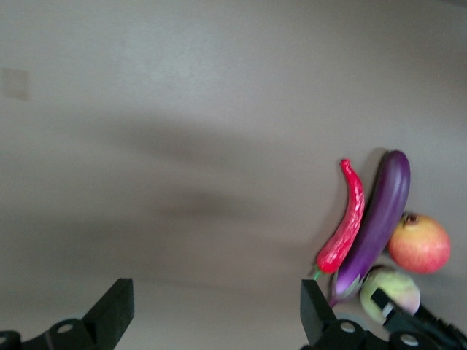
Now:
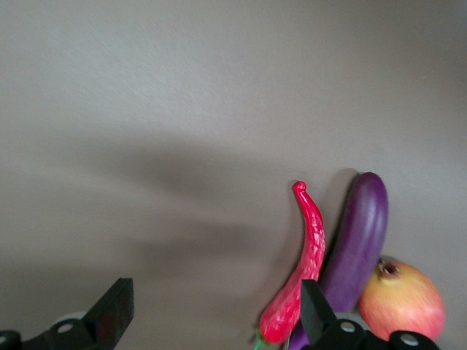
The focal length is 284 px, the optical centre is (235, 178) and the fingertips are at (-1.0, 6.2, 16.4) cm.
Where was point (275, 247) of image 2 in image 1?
[327, 207]
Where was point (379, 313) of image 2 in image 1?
[403, 249]
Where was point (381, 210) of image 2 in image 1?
[405, 177]
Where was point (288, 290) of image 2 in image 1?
[338, 236]
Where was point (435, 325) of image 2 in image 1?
[444, 255]
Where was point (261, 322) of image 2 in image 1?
[318, 259]
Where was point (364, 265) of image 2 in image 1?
[392, 217]
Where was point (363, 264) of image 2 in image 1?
[392, 216]
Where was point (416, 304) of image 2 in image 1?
[430, 241]
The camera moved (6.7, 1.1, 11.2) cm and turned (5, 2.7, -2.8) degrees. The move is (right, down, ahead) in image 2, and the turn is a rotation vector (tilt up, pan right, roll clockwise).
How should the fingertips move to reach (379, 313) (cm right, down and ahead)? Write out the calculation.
In image 1: (403, 249)
Lens distortion: small
With the camera's turn undone = (403, 249) rotated by (-5, -2.7, 2.8) degrees = (385, 282)
Parallax in y = 282 - 313 = -31 px
Pixels from centre = 282 - 178 = 104 px
Depth = (focal length * move down - pixels from centre * move ahead) / parallax = (284 * 1.1 - 104 * 11.2) / (-31) = (312.4 - 1164.8) / (-31) = -852.4 / (-31) = 27.5 cm
Right of the camera: about 14.1 cm
Down from the camera: about 13.3 cm
From the fingertips = (right, down, depth) - fingertips = (14.1, 13.3, 27.5) - (-1.0, 6.2, 16.4) = (15.1, 7.1, 11.1) cm
Between the fingers? no
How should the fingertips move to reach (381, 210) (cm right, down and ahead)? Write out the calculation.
In image 1: (405, 177)
Lens distortion: small
With the camera's turn undone = (405, 177) rotated by (-5, -2.7, 2.8) degrees = (387, 209)
Parallax in x = 387 - 381 = 6 px, too small to triangulate
Depth: about 26.0 cm
Right of the camera: about 13.5 cm
Down from the camera: about 3.0 cm
From the fingertips = (right, down, depth) - fingertips = (13.5, 3.0, 26.0) - (-1.0, 6.2, 16.4) = (14.5, -3.2, 9.6) cm
Between the fingers? no
